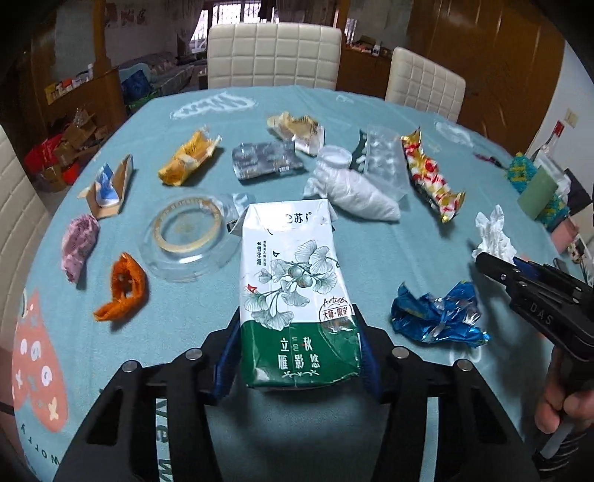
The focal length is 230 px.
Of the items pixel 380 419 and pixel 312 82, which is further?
pixel 312 82

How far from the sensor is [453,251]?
19.3 cm

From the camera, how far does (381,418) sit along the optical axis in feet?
0.34

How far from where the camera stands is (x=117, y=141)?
266mm

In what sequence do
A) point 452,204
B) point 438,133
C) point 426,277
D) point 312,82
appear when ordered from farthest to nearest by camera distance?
point 312,82 → point 438,133 → point 452,204 → point 426,277

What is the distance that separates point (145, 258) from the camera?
0.492 feet

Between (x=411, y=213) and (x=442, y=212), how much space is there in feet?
0.11

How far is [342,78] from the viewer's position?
60.0 centimetres

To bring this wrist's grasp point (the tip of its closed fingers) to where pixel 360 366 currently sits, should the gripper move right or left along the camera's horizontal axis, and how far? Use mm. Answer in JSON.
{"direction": "right", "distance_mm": 27}

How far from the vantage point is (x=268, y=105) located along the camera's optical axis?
0.36 meters

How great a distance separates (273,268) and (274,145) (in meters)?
0.18

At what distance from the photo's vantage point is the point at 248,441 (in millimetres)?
91

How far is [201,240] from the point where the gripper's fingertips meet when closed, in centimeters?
9.3

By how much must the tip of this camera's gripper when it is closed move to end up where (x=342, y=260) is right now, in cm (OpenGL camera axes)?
(3.4, 2.8, -4.0)

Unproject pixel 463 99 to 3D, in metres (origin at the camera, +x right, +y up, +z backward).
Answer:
(0.725, 0.664, -0.624)

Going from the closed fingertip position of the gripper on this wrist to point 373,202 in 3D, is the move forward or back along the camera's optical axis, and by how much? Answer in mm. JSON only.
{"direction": "forward", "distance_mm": 56}

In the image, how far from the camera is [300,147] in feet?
0.84

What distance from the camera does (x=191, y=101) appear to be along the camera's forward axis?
1.203 feet

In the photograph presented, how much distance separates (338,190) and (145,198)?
0.19 meters

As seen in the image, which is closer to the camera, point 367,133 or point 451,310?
point 451,310

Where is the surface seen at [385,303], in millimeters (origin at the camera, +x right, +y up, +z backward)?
(63, -37, -153)

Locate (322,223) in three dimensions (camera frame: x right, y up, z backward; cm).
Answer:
(1.4, 1.6, -12.4)

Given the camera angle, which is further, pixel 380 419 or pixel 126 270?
pixel 126 270

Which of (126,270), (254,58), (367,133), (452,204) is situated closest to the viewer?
(126,270)

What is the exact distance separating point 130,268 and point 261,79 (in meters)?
0.66

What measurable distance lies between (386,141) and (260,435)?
390mm

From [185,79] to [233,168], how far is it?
4308mm
